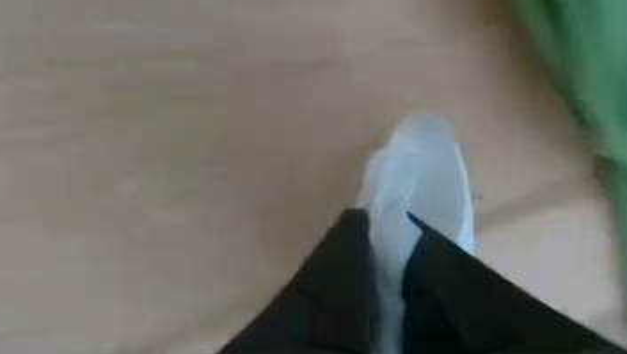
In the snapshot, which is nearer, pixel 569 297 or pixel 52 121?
pixel 52 121

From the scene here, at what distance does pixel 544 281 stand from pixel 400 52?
3.20 inches

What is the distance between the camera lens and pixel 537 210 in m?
0.150

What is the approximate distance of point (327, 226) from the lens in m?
0.129

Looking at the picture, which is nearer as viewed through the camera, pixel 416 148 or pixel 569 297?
pixel 416 148

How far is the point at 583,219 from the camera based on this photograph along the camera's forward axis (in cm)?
15.8

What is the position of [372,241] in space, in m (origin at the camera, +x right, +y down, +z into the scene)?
(0.009, 0.010, 0.092)

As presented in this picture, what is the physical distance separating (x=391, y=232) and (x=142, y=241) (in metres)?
0.051

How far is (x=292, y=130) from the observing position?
119 mm

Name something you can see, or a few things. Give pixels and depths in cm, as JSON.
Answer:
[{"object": "white tulip", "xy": [420, 182], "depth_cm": 11.0}]

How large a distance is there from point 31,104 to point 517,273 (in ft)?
0.407

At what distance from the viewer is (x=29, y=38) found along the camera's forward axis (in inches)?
3.77

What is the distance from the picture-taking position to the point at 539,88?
13.7 cm

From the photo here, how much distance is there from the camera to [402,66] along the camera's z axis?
0.122 m

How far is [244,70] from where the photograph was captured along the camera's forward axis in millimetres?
111

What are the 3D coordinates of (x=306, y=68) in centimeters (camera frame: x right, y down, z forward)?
(-0.1, -2.2, 11.5)

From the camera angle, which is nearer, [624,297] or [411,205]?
[411,205]

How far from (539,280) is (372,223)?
0.081 meters
